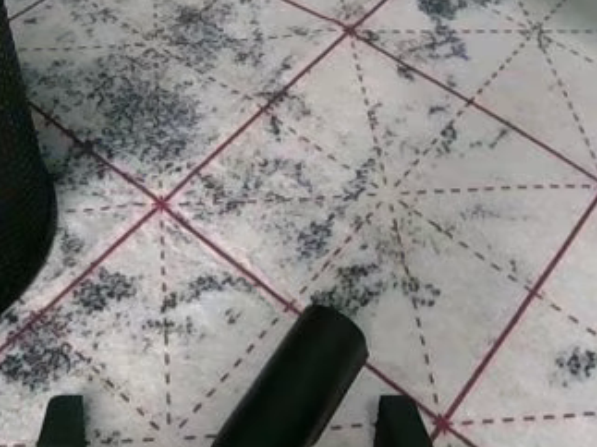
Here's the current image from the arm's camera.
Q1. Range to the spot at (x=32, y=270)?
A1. Approximately 8 in.

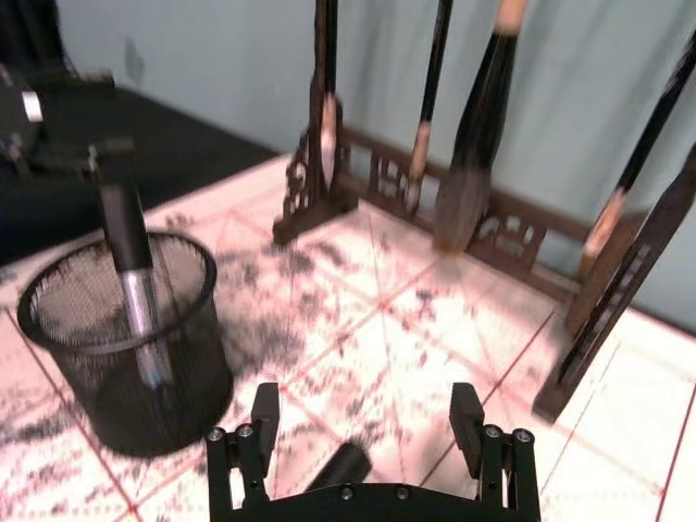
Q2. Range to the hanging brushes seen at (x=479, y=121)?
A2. Approximately 9 in.

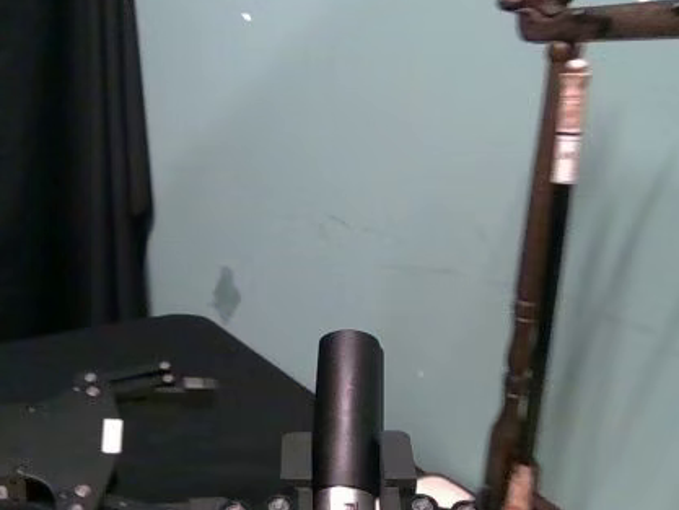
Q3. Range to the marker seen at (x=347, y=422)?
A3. Approximately 6 in.

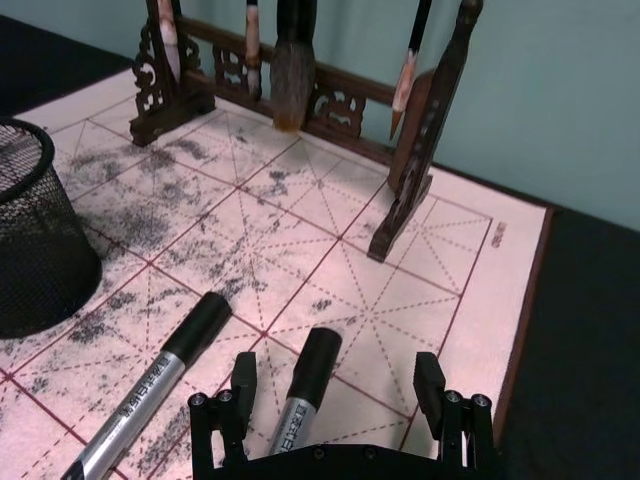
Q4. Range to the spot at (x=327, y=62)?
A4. Approximately 16 in.

